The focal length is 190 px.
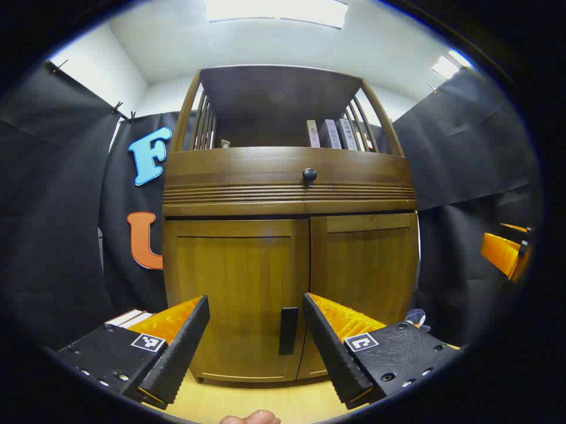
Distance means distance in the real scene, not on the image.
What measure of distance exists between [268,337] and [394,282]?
0.996ft

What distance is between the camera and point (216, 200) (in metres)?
0.316

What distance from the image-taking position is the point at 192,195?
31.2cm

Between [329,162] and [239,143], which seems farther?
[239,143]

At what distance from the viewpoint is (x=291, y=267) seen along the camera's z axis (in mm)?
324

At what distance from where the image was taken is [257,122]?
2.451ft

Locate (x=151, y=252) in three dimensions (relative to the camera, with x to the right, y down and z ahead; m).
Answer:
(-0.555, 0.197, 0.643)

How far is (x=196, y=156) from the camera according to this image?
1.069 ft

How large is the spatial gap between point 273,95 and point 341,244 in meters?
0.640

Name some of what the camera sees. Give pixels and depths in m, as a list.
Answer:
- cabinet (289, 182): 0.341 m

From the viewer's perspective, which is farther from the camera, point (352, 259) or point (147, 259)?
point (147, 259)

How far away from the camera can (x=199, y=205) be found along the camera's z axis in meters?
0.308

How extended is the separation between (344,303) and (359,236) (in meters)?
0.158

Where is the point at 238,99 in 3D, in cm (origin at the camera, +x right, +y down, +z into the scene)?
(-15.8, -49.6, 59.5)

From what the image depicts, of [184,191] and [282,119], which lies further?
[282,119]

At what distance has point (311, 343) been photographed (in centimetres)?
30.8

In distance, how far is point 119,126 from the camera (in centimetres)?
64.5

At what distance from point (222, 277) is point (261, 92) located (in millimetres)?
696
